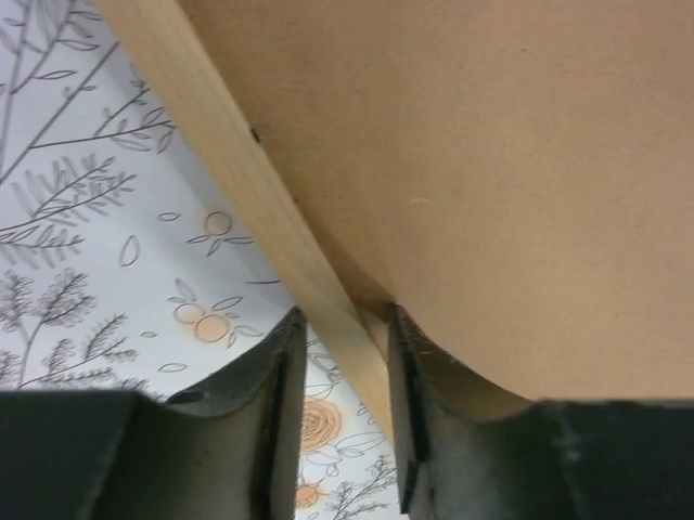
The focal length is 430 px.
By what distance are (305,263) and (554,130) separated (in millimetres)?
86

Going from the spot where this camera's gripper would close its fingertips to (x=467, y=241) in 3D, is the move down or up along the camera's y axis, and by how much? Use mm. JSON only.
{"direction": "up", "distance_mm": 27}

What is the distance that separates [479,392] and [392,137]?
0.076m

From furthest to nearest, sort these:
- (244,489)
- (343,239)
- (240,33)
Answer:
1. (343,239)
2. (240,33)
3. (244,489)

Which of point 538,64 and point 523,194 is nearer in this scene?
point 538,64

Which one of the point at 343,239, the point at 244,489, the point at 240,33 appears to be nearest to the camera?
the point at 244,489

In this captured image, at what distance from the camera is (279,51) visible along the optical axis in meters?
0.104

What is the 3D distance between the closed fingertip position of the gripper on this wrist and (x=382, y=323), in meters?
0.015

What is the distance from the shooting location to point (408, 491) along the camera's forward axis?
9.3cm

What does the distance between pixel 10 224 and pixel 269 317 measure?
8.2 cm

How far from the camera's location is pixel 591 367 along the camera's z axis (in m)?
0.192

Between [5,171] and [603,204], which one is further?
[603,204]

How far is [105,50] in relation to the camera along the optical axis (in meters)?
0.104

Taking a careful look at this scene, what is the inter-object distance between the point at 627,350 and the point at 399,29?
171 millimetres

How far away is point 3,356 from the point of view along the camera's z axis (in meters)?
0.145

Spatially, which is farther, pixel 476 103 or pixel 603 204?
pixel 603 204

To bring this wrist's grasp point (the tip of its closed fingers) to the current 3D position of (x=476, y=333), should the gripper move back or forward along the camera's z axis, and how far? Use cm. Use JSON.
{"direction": "forward", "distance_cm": 2.0}

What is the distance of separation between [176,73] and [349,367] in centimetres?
10.9

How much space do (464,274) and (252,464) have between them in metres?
0.108

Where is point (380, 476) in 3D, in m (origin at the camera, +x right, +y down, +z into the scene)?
(0.014, 0.111, 0.217)

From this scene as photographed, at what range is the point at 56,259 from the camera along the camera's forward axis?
0.130 meters

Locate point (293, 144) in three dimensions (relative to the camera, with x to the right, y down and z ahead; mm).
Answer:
(-17, -32, 116)

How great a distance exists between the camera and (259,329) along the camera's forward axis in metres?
0.156

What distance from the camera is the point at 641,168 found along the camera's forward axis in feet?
0.464

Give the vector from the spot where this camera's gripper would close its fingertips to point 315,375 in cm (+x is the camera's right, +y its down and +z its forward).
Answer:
(-1.4, 2.7, 2.3)

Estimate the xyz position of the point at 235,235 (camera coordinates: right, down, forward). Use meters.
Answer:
(-0.037, -0.008, 0.135)

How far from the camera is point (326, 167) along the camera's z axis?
4.81 inches
